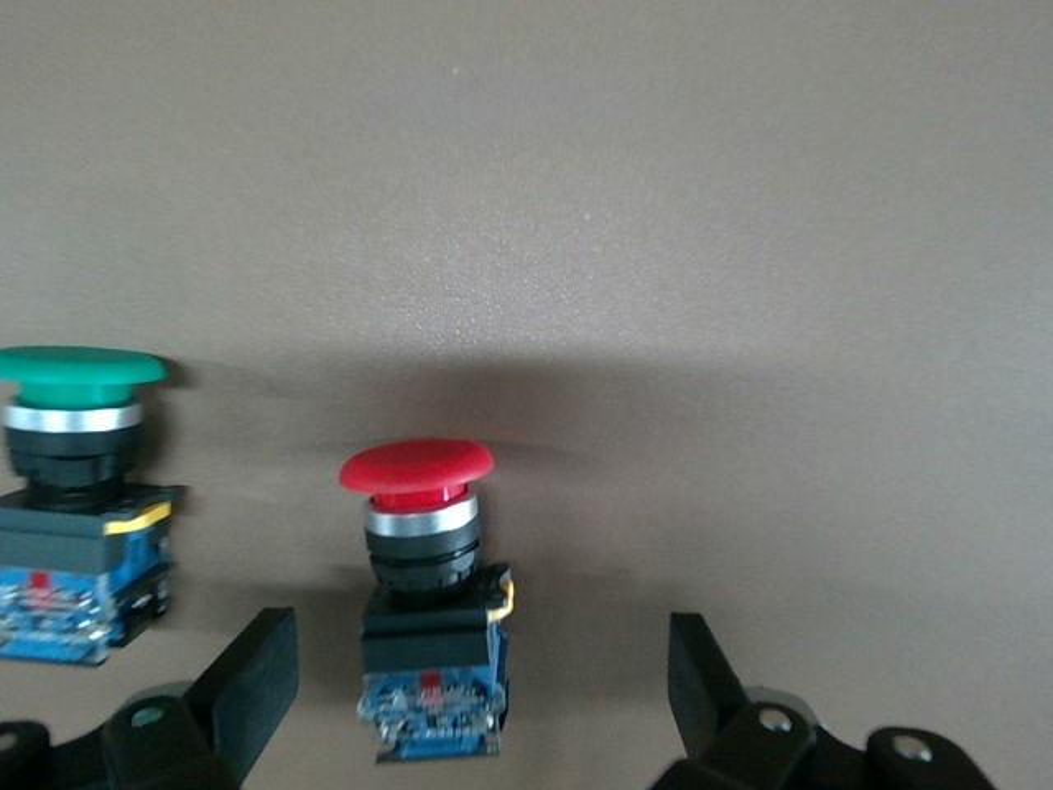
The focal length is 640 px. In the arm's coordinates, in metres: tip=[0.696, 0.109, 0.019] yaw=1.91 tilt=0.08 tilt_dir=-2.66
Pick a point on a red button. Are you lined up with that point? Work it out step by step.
Red button: at (415, 476)
Where the gripper would land: (488, 629)
Error right in the image ~ -0.016 m
Error up in the image ~ 0.042 m
Image right, in the arm's axes = (cos(yaw), sin(yaw)) = (cos(1.91), sin(1.91)) = (-0.333, 0.943)
Image up, in the arm's axes = (-sin(yaw), cos(yaw)) = (-0.943, -0.333)
Move = error right * image right + error up * image up = -0.016 * (-0.333, 0.943) + 0.042 * (-0.943, -0.333) = (-0.034, -0.029) m
Goal = tip + move = (0.696, 0.109) + (-0.034, -0.029) = (0.662, 0.080) m
Distance to move = sqrt((-0.034)**2 + (-0.029)**2) = 0.045 m
Lined up (within 0.02 m)? 0.045 >= 0.02, so no
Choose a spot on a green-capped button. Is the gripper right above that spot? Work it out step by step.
Green-capped button: at (60, 377)
Where the gripper would land: (488, 629)
Error right in the image ~ -0.097 m
Error up in the image ~ 0.066 m
Image right, in the arm's axes = (cos(yaw), sin(yaw)) = (cos(1.91), sin(1.91)) = (-0.333, 0.943)
Image up, in the arm's axes = (-sin(yaw), cos(yaw)) = (-0.943, -0.333)
Move = error right * image right + error up * image up = -0.097 * (-0.333, 0.943) + 0.066 * (-0.943, -0.333) = (-0.030, -0.113) m
Goal = tip + move = (0.696, 0.109) + (-0.030, -0.113) = (0.666, -0.004) m
Distance to move = sqrt((-0.030)**2 + (-0.113)**2) = 0.117 m
Lined up (within 0.02 m)? 0.117 >= 0.02, so no
